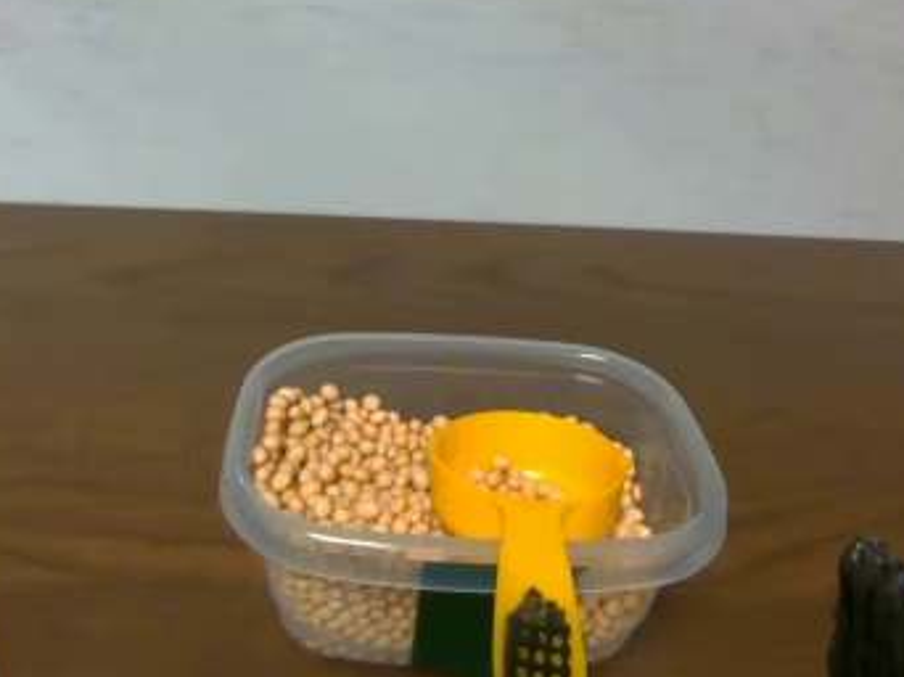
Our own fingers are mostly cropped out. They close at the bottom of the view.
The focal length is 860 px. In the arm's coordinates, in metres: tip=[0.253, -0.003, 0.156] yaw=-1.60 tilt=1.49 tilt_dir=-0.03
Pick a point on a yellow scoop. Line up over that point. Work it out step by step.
Yellow scoop: pixel (559, 450)
Going straight down, the gripper lands: below the image
Offset right in the image: about 0.068 m
Offset up in the image: about 0.190 m
Image right, in the arm's axes = (cos(yaw), sin(yaw)) = (cos(-1.60), sin(-1.60)) = (-0.029, -1.000)
Image up, in the arm's axes = (-sin(yaw), cos(yaw)) = (1.000, -0.029)
Move = offset right * image right + offset up * image up = 0.068 * (-0.029, -1.000) + 0.190 * (1.000, -0.029) = (0.188, -0.074) m
New position = tip + move = (0.253, -0.003) + (0.188, -0.074) = (0.441, -0.077) m
Distance to move = sqrt(0.188^2 + (-0.074)^2) = 0.202 m
Lined up before moving (within 0.02 m)? 0.202 >= 0.02, so no
